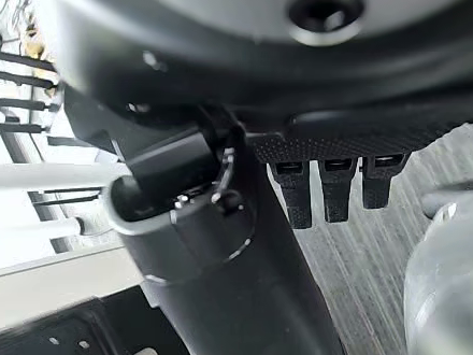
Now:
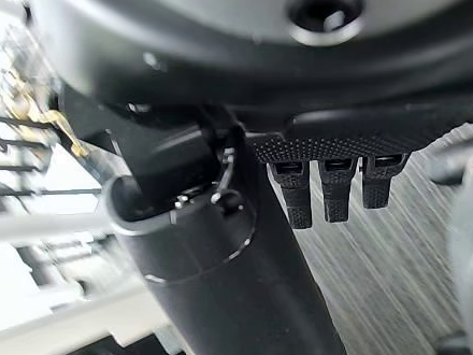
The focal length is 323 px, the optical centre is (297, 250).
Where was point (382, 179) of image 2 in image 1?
on the gripper
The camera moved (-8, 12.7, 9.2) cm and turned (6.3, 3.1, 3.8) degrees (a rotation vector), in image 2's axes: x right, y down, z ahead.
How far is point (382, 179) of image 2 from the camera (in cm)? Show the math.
In image 1: it moves with the camera, so can't triangulate
Estimated depth ≈ 13.9 cm
